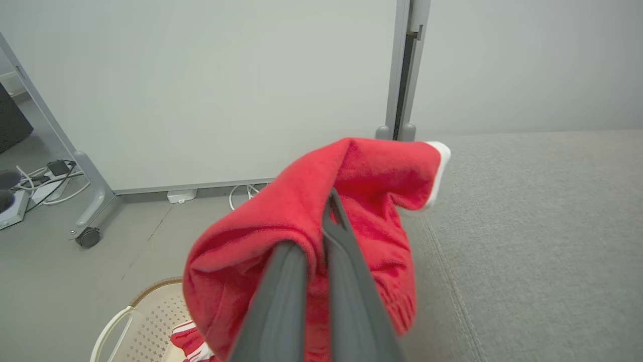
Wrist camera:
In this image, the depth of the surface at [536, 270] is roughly 8.7 inches.
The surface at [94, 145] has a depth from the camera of 28.8 inches.
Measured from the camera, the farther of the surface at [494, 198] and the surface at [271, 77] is the surface at [271, 77].
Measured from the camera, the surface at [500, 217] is 10.8 inches away.
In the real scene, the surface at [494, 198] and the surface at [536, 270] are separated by 3.9 inches, point to point.
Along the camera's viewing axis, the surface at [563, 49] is 23.4 inches out.
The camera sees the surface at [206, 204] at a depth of 34.1 inches.
